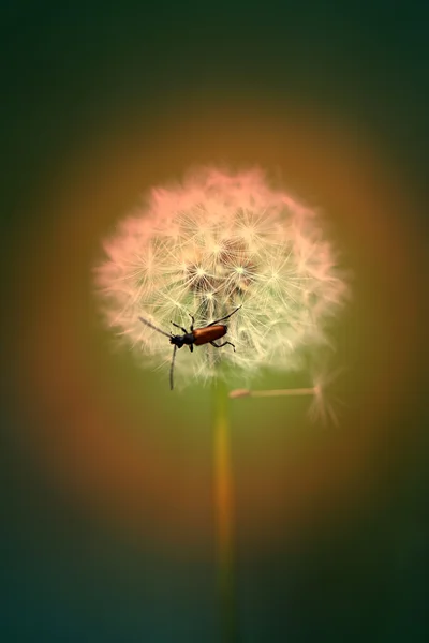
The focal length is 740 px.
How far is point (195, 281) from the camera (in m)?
0.12
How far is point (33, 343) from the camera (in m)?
0.14
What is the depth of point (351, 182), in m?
0.14
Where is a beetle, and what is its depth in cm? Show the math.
Pixel: (194, 337)
Opposite edges: (169, 342), (239, 309)
Apparent size = √((239 - 169)² + (342 - 309)²) = 77 px
Real size ≈ 1.2 cm
Distance from the camera = focal length · real size / apparent size = 740 · 1.2 / 77 = 11.5 cm
